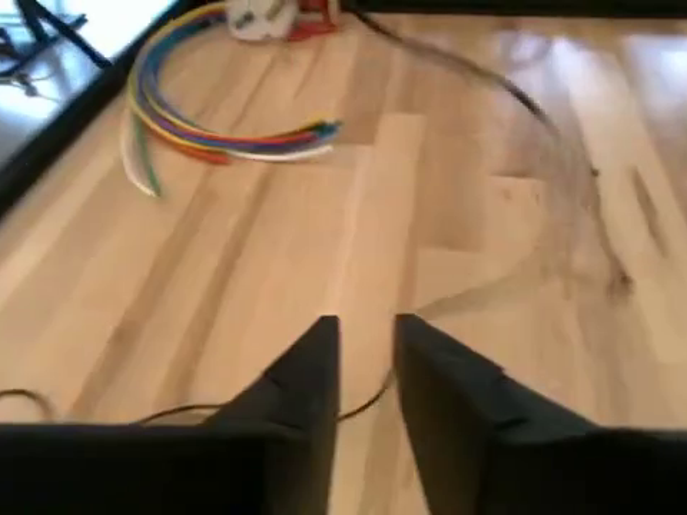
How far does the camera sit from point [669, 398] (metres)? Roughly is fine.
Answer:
I'd estimate 0.24 metres.
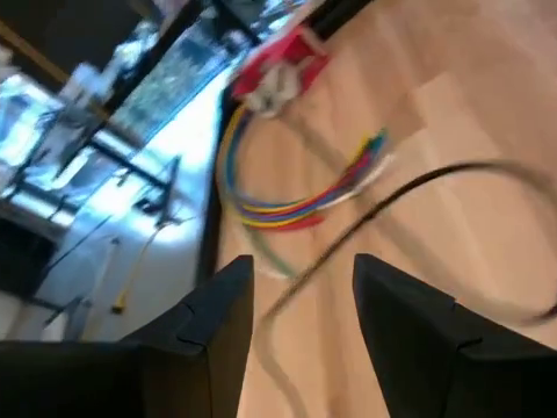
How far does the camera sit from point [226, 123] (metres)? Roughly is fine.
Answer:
I'd estimate 0.62 metres.
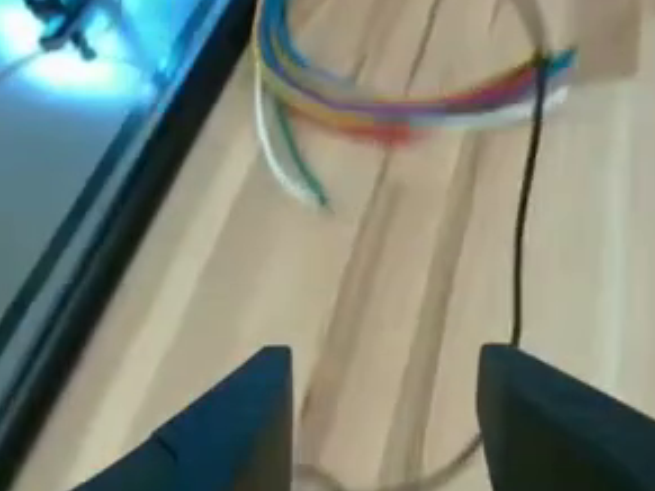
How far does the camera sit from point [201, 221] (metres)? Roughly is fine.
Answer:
I'd estimate 0.44 metres.
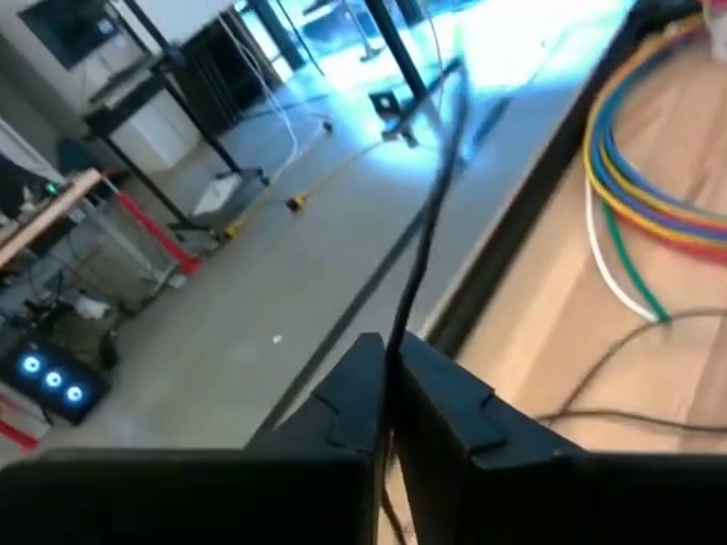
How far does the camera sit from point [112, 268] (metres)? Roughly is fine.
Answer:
I'd estimate 3.14 metres.
